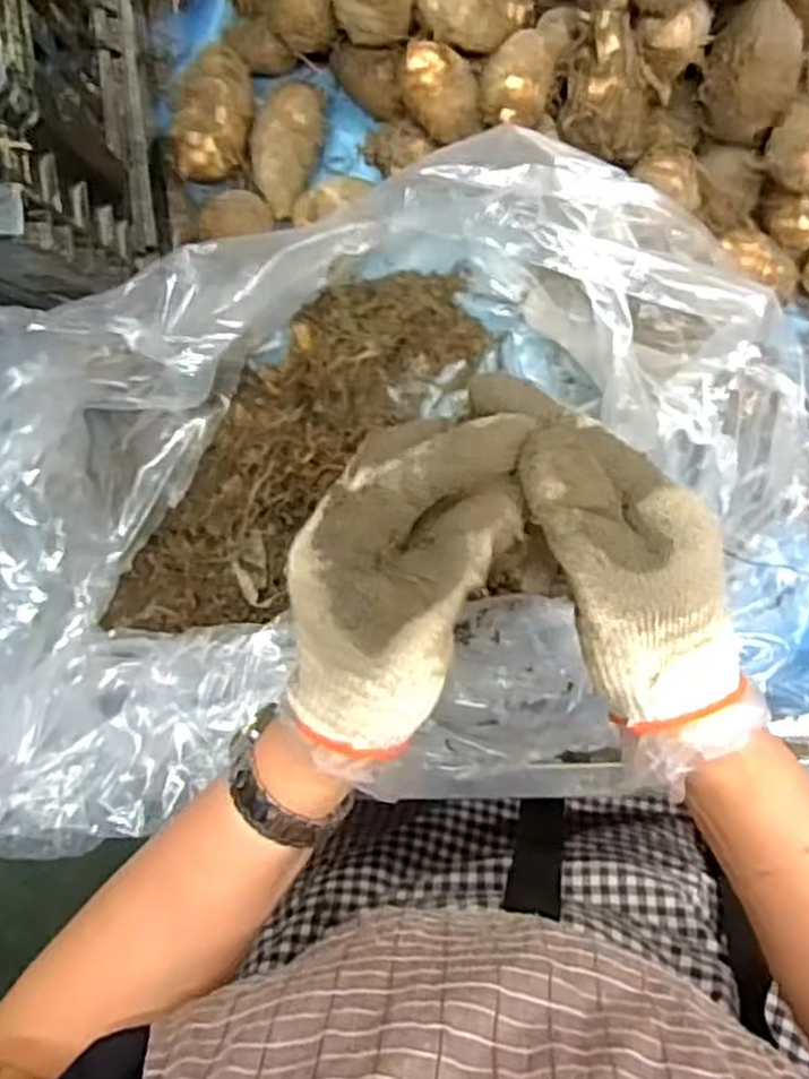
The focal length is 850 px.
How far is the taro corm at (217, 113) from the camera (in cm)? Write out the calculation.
Edge pixels: (222, 43), (203, 184)
Real size ≈ 7.5 cm
Size in pixels = √((222 - 203)² + (184 - 43)²) = 142 px
Depth = focal length · real size / size in pixels = 850 · 7.5 / 142 = 44.9 cm
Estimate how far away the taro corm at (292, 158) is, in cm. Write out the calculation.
Edge pixels: (312, 84), (273, 217)
Real size ≈ 7.3 cm
Size in pixels = √((312 - 273)² + (217 - 84)²) = 139 px
Depth = focal length · real size / size in pixels = 850 · 7.3 / 139 = 44.6 cm
